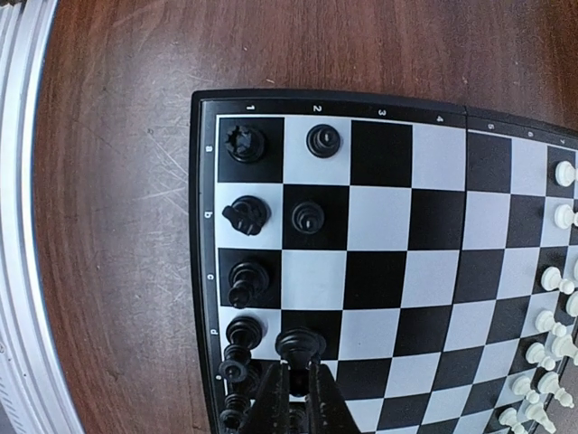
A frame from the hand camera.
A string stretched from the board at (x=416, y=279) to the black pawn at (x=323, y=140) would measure 9 cm.
